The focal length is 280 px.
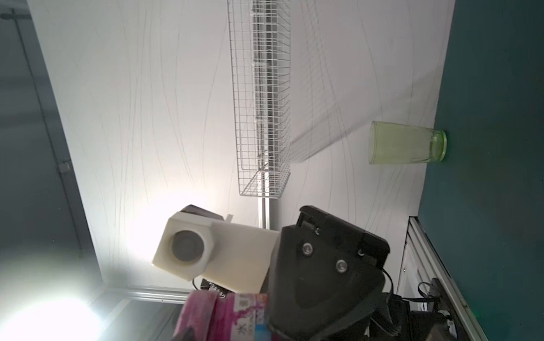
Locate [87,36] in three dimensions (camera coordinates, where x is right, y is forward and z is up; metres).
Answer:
(-0.440, 0.751, 0.298)

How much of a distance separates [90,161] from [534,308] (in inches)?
39.17

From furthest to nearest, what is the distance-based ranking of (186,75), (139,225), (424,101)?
(139,225), (186,75), (424,101)

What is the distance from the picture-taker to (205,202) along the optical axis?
0.798 metres

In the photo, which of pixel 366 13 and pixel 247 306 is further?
pixel 366 13

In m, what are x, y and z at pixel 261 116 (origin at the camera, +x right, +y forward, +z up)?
(-0.020, 0.685, 0.119)

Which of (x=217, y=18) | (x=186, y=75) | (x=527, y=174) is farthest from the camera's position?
(x=186, y=75)

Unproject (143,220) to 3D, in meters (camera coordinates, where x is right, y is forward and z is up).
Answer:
(-0.373, 0.867, -0.142)

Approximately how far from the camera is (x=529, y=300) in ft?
0.804

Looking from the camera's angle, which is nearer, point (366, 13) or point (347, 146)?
point (366, 13)

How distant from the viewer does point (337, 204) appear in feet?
2.370

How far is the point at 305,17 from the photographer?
0.627 m

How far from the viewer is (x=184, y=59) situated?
0.705 m

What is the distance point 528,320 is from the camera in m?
0.244

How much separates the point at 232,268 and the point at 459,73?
479mm

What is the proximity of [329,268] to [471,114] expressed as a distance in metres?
0.388

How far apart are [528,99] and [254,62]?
0.519 m

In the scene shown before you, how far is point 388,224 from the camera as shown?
69.9 cm

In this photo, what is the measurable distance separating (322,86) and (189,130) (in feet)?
1.165

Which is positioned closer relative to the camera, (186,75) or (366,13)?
(366,13)

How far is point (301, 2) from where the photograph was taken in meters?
0.620

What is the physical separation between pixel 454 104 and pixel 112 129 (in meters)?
0.819

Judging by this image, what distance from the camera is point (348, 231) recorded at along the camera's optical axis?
159 millimetres
